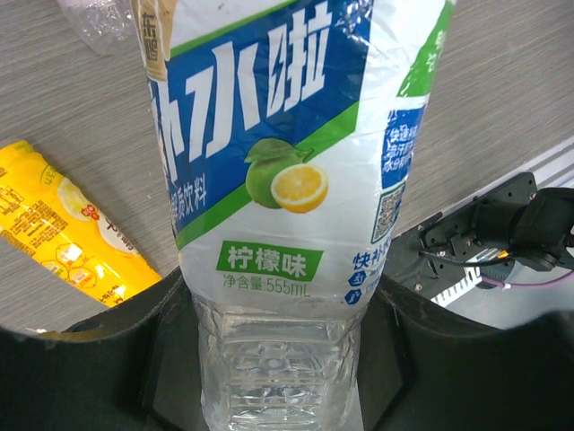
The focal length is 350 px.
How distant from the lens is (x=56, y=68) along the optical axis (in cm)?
31.8

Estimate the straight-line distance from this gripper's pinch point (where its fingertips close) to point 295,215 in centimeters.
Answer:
7.8

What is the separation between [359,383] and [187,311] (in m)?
0.062

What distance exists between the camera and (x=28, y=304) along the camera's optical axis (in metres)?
0.335

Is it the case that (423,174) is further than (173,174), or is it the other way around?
(423,174)

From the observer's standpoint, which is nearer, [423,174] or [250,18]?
[250,18]

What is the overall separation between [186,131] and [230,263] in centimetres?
3.1

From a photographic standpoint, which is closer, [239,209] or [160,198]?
[239,209]

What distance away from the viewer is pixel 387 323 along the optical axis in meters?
0.086

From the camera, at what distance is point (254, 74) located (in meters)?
0.062

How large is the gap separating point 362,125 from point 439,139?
1.433ft

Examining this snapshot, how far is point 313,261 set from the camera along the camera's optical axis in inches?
3.13

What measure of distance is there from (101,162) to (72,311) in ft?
0.496

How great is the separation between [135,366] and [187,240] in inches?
1.11

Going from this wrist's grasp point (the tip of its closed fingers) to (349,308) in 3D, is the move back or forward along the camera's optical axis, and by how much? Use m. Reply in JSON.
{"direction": "back", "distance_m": 0.059}

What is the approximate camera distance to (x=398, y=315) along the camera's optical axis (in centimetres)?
8.3

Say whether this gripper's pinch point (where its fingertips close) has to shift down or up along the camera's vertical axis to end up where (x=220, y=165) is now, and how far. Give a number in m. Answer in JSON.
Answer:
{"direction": "up", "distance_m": 0.029}

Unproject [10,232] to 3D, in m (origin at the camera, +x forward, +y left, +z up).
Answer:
(0.271, 0.216, -0.011)

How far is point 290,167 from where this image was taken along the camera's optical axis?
68mm

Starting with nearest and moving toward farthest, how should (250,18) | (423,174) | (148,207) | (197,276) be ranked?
(250,18)
(197,276)
(148,207)
(423,174)

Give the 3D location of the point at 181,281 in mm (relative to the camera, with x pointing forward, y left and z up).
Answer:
(107, 32, -19)

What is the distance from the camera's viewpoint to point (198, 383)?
0.115 metres

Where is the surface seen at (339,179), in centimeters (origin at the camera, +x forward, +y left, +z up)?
(6.9, -1.0, 0.8)

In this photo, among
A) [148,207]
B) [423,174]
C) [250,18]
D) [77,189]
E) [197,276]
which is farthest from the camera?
[423,174]

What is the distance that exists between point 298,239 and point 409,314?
0.033 metres

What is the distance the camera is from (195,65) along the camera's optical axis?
63mm

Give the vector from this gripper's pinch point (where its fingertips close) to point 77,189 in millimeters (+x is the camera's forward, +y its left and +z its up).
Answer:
(154, 179, 42)
